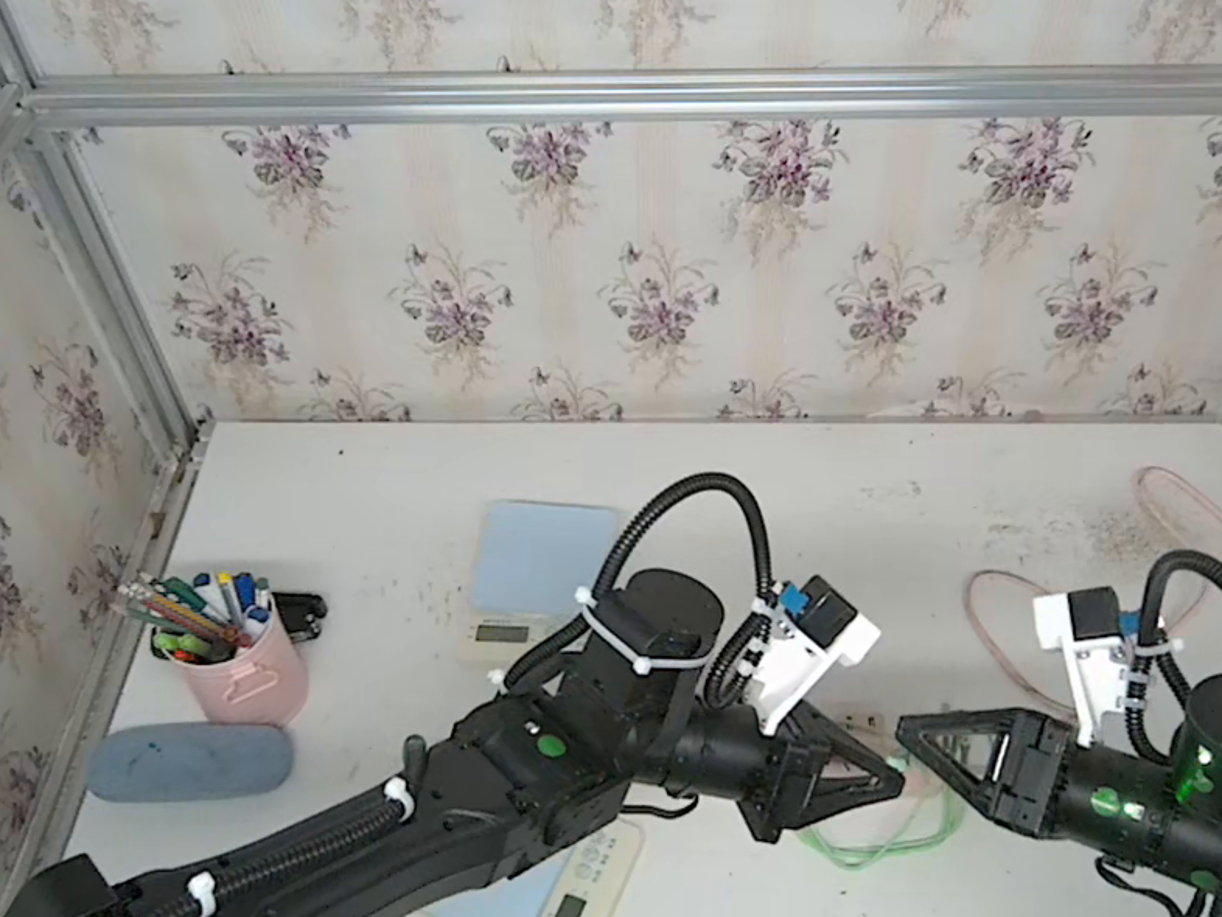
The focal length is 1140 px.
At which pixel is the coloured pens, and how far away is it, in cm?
(204, 616), 94.0 cm
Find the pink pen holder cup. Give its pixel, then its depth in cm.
(263, 681), 92.4 cm
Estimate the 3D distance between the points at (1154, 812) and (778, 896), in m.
0.375
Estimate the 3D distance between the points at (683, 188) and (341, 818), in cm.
73.1
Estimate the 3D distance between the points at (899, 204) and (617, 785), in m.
0.697
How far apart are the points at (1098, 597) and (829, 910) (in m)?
0.372
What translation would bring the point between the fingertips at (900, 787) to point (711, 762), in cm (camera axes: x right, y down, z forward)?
-11.9, -2.7, -5.7
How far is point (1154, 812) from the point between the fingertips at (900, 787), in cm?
15.7
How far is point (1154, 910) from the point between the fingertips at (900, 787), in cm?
15.8
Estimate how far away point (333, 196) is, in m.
1.057
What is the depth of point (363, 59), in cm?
95.9
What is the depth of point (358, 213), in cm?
106.8
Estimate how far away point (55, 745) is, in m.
1.020
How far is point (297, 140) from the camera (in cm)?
101.2
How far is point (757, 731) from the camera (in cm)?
66.0
